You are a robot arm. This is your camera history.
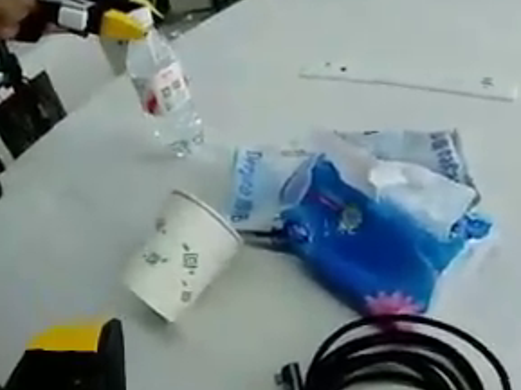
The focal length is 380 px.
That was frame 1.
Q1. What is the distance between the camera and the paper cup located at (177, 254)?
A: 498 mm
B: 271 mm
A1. B

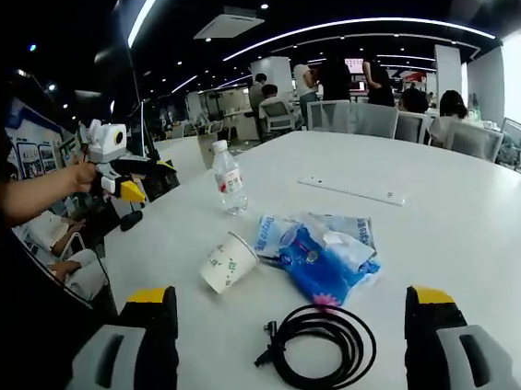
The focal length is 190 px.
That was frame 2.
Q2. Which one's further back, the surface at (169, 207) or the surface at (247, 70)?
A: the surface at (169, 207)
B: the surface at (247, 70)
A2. B

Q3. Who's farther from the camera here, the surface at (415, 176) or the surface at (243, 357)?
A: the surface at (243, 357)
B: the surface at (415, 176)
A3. B

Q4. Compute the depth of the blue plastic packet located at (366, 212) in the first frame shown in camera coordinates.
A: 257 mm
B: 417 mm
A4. A

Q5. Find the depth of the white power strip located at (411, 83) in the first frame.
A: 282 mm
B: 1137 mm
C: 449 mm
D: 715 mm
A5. C

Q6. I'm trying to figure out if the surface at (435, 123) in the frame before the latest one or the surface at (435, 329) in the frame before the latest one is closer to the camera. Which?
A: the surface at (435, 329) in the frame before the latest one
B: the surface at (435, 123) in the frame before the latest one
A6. A

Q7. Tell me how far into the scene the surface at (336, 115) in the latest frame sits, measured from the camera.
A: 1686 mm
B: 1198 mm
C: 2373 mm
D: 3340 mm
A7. B

